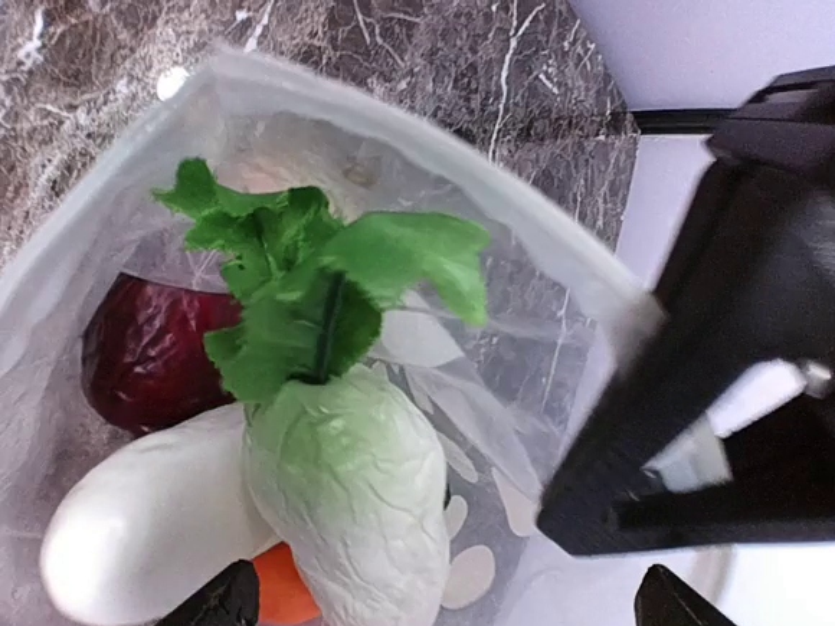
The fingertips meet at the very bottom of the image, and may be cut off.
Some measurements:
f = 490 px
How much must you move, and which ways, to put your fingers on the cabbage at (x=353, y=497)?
left 0.9 inches / up 0.3 inches / forward 0.9 inches

